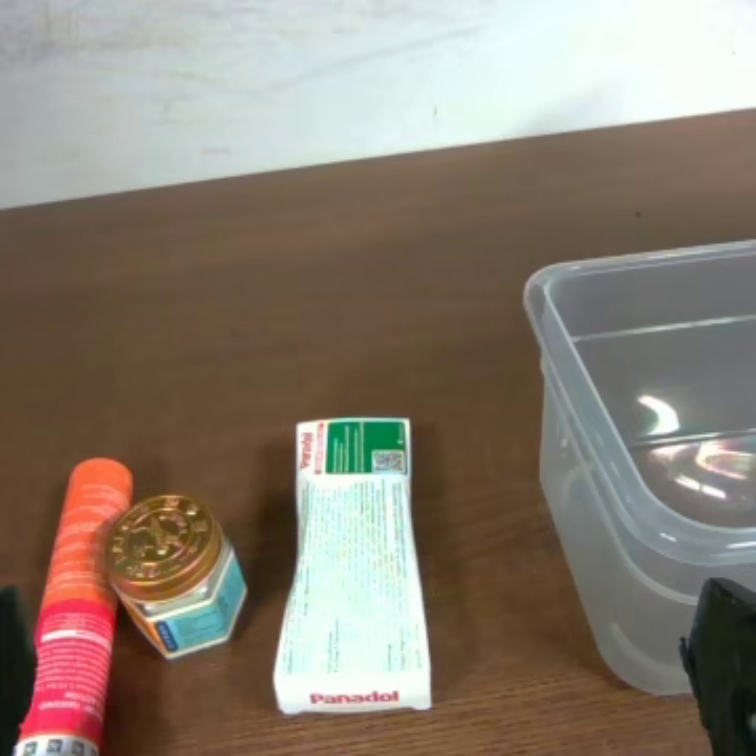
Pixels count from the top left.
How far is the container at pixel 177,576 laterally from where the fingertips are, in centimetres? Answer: 6.4 centimetres to the left
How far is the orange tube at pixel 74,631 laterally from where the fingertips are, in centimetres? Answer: 10.1 centimetres to the left
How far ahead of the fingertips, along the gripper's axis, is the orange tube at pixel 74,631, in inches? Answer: approx. 4.0 inches
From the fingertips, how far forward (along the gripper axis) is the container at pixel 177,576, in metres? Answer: approx. 0.107 metres
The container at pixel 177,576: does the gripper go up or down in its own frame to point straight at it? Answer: down
